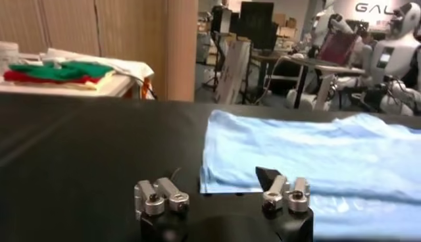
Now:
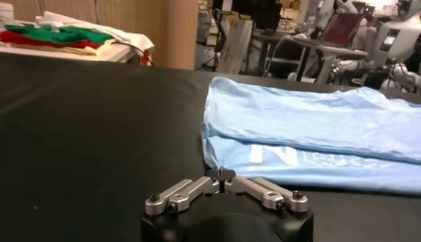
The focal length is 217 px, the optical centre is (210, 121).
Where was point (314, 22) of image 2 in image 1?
[310, 40]
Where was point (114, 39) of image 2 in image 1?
[114, 70]
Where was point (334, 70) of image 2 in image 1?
[333, 87]
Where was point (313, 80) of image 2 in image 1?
[313, 97]
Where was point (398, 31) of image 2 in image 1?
[393, 49]
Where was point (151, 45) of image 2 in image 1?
[151, 72]
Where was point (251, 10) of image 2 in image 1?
[248, 32]
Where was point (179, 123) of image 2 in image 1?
[177, 167]
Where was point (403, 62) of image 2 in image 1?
[401, 79]
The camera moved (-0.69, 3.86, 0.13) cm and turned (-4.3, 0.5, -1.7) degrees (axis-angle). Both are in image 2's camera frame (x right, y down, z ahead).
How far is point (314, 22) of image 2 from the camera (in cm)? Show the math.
Match in image 1: (310, 40)
Lens distortion: small
Corrected for the turn = (310, 40) rotated by (4.3, -0.5, 1.7) degrees = (313, 24)
Disparity in y = 24 - 22 = 2 px, too small to triangulate
Estimated depth ≈ 268.0 cm
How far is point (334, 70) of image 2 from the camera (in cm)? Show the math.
Match in image 1: (333, 87)
Lens distortion: small
Corrected for the turn = (333, 87) rotated by (4.3, -0.5, 1.7) degrees = (333, 74)
Disparity in y = 74 - 70 = 4 px, too small to triangulate
Estimated depth ≈ 190.4 cm
